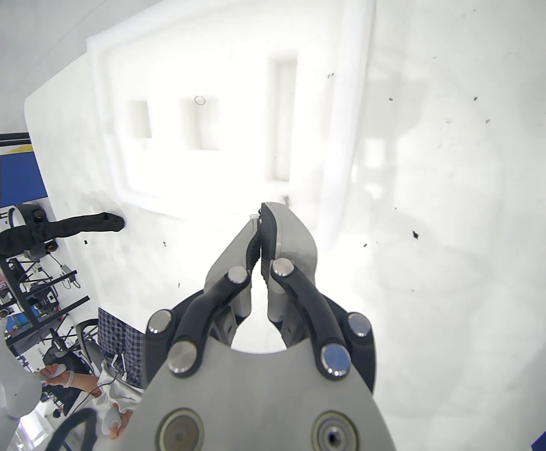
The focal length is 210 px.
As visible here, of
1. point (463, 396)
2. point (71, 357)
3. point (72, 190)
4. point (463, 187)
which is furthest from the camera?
point (71, 357)

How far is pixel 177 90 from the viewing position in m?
0.20

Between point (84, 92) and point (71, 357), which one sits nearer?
point (84, 92)

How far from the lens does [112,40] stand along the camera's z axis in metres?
0.21

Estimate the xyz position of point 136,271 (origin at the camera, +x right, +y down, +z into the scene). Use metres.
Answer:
(-0.272, 0.117, 0.425)

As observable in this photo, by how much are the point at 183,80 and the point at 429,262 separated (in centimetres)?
29.3

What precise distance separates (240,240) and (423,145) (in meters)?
0.16

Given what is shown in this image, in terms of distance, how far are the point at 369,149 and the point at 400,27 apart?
89mm

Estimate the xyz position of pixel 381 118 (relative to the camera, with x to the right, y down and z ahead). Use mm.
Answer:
(95, -80, 161)

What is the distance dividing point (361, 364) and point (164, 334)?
0.07m

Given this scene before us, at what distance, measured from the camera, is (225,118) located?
0.631ft

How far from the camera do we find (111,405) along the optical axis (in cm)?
73.0

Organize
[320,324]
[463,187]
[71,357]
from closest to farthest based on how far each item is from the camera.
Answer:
[320,324], [463,187], [71,357]

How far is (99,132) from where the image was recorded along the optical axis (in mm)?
329

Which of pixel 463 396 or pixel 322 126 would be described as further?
pixel 463 396

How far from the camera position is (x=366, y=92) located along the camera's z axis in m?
0.16

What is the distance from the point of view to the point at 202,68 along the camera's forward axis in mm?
185

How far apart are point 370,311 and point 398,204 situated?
0.12m

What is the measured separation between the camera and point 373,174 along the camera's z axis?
0.18 m

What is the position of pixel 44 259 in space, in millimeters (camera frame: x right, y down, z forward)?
(-3834, 752, 3307)

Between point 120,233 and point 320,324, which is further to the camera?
point 120,233

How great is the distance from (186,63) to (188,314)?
222 mm

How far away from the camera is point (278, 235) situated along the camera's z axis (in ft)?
0.29
